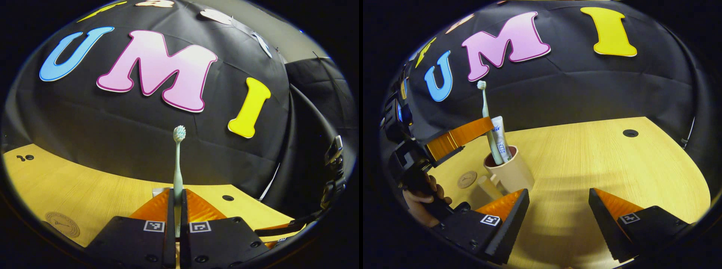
The camera is separated from the beige cup at (512,175) by 20.2 cm.
The white toothpaste tube at (500,140) lies at roughly 22.4 cm from the camera.
Of the two, the wooden desk at (601,161) and the round brown coaster at (467,179), the farther is the round brown coaster.
